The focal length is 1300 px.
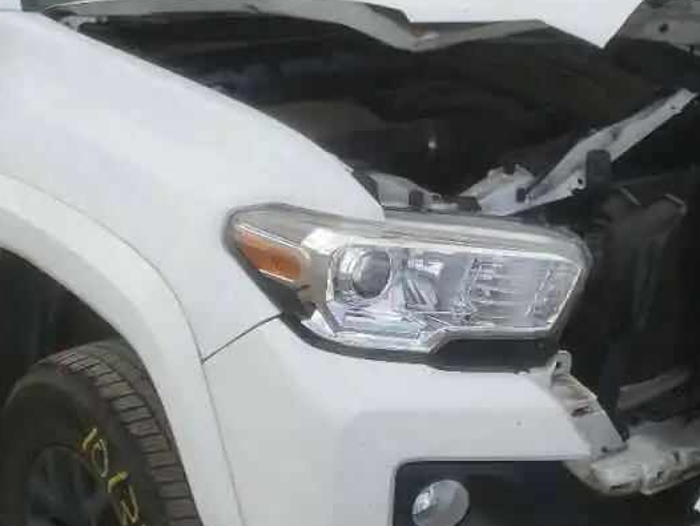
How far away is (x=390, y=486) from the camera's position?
190 cm

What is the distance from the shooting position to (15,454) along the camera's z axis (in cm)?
256

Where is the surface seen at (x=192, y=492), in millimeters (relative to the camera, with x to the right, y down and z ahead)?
(-250, 363, 2074)

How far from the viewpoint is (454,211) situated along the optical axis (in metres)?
2.24

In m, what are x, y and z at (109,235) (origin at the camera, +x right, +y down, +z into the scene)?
(-0.41, -0.05, 2.20)

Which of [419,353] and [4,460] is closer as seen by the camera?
[419,353]

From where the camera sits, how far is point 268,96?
2848 millimetres

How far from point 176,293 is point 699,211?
109 cm

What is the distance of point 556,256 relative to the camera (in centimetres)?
205

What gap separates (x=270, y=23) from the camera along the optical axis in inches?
106

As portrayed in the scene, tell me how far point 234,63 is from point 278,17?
36cm

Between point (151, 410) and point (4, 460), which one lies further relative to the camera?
point (4, 460)

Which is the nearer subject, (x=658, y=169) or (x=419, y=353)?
(x=419, y=353)

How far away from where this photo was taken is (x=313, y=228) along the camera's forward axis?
1.98 m

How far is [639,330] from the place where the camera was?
2414 mm

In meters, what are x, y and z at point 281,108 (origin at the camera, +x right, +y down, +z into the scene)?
(-0.15, -0.33, 2.79)

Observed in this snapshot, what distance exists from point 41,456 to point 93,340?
0.90 ft

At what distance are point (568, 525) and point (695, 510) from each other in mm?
206

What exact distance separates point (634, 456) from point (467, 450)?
43 cm

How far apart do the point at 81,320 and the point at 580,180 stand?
1.03 meters

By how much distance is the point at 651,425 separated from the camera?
2.40 meters
